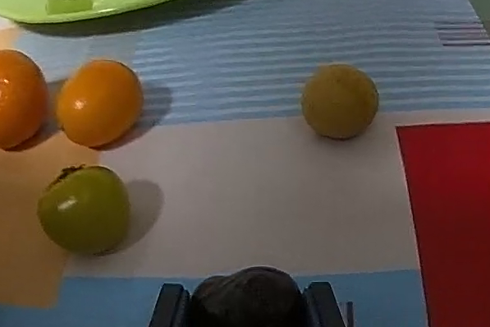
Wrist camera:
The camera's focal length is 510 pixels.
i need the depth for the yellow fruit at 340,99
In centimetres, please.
around 16.5 centimetres
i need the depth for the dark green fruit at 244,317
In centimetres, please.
around 10.4 centimetres
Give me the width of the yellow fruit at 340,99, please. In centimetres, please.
around 2.6 centimetres
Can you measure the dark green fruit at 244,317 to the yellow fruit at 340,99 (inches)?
around 3.4 inches
